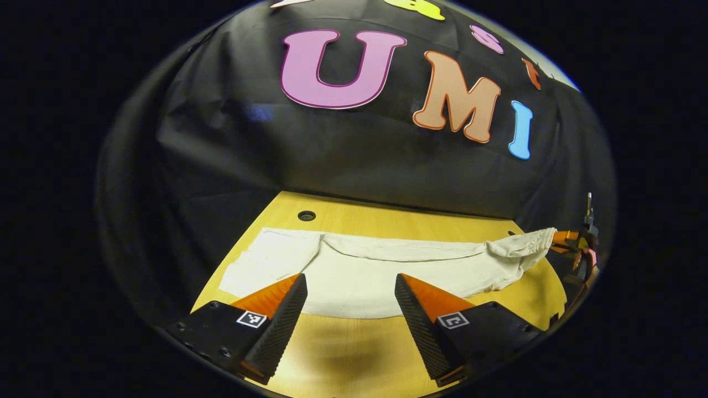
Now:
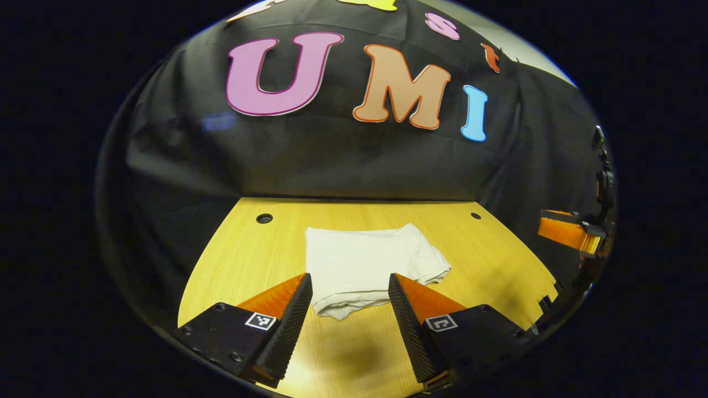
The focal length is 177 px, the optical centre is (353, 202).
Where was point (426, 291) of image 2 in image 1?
on the gripper
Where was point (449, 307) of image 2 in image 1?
on the gripper
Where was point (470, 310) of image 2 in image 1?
on the gripper
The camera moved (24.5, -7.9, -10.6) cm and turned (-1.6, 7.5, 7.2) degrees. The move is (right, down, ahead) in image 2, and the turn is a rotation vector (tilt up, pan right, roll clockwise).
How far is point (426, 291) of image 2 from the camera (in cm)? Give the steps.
In image 1: it moves with the camera, so can't triangulate
Depth by eye ~ 11.2 cm
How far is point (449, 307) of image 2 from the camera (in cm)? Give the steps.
In image 1: it moves with the camera, so can't triangulate
Depth by eye ~ 8.5 cm
